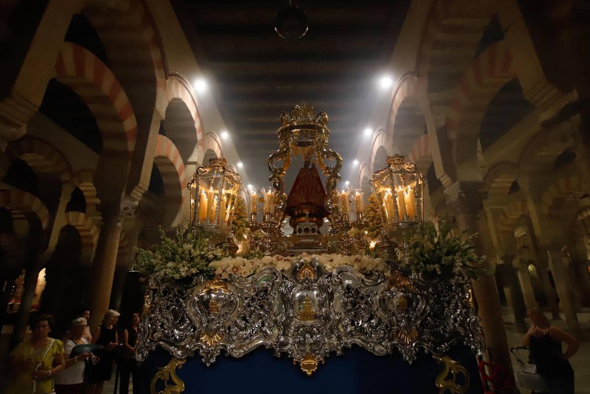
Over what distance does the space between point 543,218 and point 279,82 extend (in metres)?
7.15

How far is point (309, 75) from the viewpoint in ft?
23.2

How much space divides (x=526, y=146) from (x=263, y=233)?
6967 mm

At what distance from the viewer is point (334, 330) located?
2.28 metres

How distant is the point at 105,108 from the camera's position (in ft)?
15.7

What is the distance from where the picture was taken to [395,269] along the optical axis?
7.97 ft

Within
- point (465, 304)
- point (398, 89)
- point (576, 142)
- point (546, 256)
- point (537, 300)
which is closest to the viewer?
point (465, 304)

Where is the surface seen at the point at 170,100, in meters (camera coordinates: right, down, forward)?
(-2.14, -1.66, 5.70)

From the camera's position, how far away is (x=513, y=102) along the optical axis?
7.09 m

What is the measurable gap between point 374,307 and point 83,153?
27.3 feet

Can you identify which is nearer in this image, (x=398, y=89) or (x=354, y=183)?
(x=398, y=89)

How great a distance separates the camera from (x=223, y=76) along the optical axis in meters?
7.04

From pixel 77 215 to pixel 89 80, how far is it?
21.1 ft

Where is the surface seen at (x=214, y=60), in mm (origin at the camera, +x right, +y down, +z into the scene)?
(-1627, -2780, 6658)

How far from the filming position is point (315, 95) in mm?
7604

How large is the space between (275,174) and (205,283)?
4.63ft

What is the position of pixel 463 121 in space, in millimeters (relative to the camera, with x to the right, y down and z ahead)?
(2561, -1151, 4920)

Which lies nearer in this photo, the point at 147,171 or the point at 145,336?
the point at 145,336

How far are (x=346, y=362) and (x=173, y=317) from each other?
125cm

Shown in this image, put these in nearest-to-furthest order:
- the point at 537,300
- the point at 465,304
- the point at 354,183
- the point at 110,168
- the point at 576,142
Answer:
1. the point at 465,304
2. the point at 576,142
3. the point at 110,168
4. the point at 354,183
5. the point at 537,300

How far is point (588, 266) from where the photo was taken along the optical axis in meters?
12.8

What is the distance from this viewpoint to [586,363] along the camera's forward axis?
5213 mm

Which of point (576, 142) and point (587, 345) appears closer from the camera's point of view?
point (576, 142)
